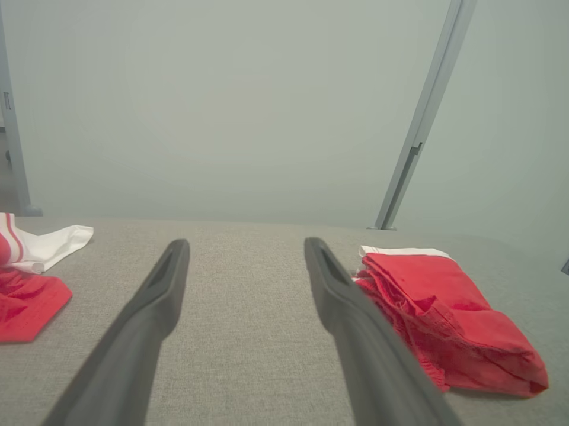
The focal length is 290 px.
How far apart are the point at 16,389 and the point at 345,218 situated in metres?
0.826

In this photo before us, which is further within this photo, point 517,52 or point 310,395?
point 517,52

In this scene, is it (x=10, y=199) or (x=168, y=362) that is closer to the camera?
(x=168, y=362)

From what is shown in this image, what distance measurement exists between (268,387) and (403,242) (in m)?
0.386

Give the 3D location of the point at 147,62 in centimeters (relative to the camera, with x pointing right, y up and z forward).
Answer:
(-29.0, 32.3, 60.1)

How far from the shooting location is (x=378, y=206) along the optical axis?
91.6 cm

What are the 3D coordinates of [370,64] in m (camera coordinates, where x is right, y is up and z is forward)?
(0.205, 0.356, 0.735)

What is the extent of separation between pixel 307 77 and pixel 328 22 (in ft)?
0.386

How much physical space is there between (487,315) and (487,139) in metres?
0.831

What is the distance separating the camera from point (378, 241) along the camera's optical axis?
0.512m

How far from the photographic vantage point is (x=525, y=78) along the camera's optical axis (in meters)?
0.857

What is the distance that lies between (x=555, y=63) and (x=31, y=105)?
133.6 centimetres

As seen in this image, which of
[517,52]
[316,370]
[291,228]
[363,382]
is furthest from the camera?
[517,52]

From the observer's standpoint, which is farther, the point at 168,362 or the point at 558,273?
the point at 558,273

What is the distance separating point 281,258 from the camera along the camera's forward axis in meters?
0.388

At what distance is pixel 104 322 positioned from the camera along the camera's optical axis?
23.2 cm

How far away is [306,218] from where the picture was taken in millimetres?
866

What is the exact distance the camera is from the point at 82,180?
0.658 meters

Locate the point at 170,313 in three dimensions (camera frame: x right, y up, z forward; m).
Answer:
(-0.030, -0.027, 0.075)

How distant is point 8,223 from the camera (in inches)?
10.35

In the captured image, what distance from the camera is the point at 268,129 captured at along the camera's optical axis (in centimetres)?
73.1

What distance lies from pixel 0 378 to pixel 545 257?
5.283ft

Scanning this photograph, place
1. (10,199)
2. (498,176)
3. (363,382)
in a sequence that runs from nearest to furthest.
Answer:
(363,382)
(498,176)
(10,199)
